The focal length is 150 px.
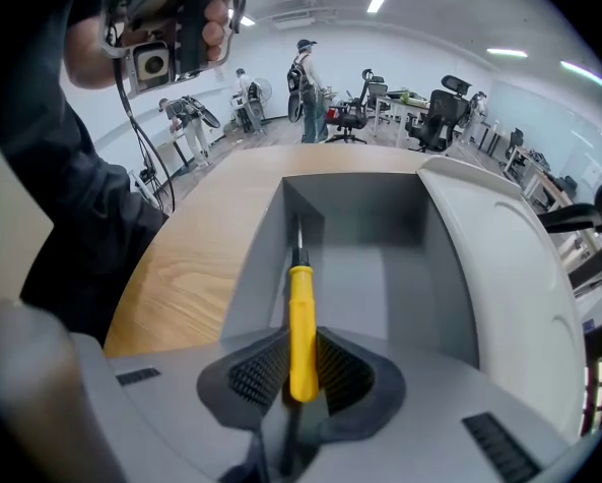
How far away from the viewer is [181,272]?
158 mm

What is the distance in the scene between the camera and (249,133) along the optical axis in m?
3.307

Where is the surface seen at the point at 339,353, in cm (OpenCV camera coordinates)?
(2.1, 6.1, 7.0)

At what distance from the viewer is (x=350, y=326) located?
0.333ft

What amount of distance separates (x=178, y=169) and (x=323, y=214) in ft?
11.736

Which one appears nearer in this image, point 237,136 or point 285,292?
point 285,292

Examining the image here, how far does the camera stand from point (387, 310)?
0.104 metres

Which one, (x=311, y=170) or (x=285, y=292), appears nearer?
(x=285, y=292)

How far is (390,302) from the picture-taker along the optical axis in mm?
107

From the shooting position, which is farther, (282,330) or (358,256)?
(358,256)

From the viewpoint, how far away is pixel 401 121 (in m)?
1.455

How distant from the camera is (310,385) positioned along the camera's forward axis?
79 millimetres

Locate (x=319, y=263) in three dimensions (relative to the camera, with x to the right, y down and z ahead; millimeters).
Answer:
(17, 20, 137)

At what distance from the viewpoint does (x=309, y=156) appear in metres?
0.300

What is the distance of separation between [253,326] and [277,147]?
39.6 cm

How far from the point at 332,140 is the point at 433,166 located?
2.733 metres

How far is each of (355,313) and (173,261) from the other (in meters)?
0.225
